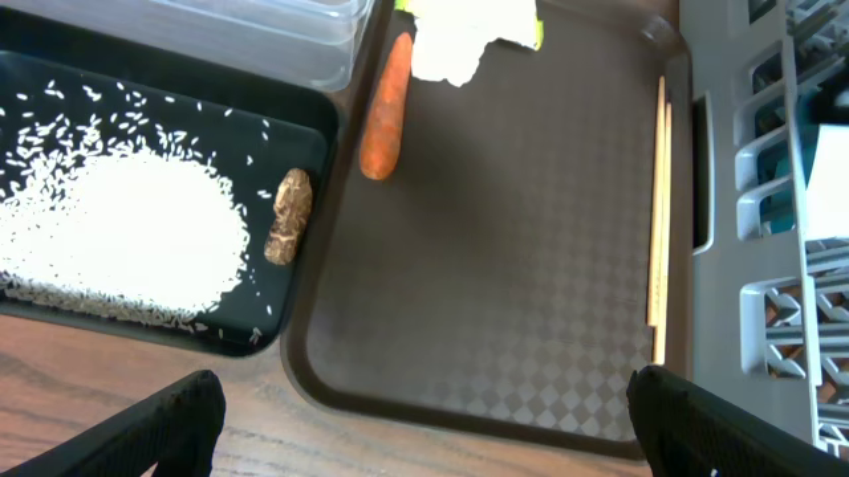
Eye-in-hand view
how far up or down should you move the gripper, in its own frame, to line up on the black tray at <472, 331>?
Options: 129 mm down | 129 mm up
129 mm down
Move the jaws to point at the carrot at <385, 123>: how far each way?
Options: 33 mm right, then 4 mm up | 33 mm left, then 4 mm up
33 mm left, then 4 mm up
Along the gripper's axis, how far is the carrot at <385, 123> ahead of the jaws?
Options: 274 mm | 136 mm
274 mm
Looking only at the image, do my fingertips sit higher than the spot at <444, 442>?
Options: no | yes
yes
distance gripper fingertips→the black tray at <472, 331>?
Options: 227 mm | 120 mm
227 mm
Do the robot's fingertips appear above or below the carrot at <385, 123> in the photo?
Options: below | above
below
